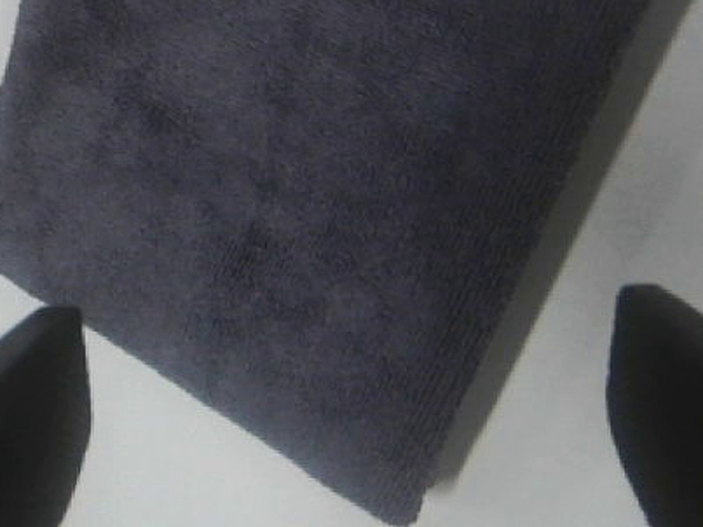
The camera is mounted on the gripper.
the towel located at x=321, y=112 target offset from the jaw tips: Left by 0.2 cm, up by 0.9 cm, forward by 7.9 cm
